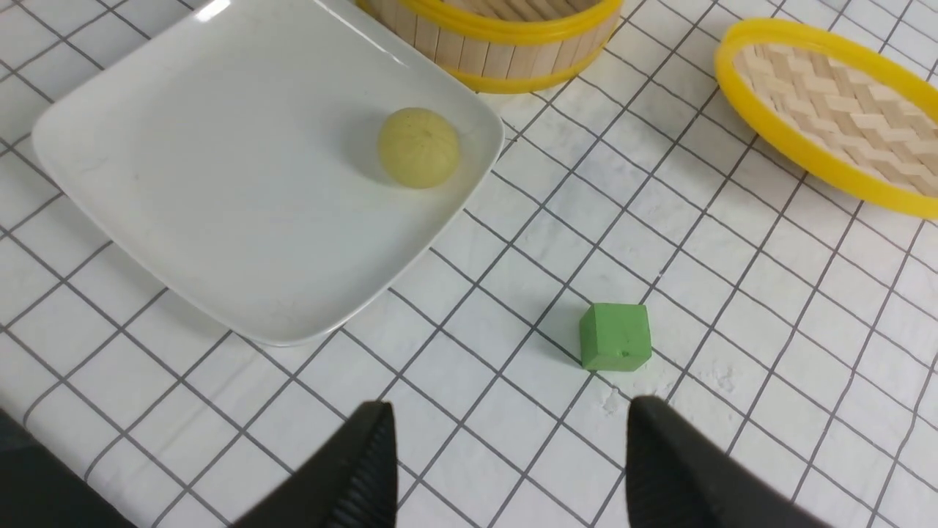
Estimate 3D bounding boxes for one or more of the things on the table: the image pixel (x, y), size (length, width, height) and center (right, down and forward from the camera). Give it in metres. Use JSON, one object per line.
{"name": "green cube", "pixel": [614, 336], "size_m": [0.038, 0.036, 0.035], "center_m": [0.089, 0.050, 0.416]}

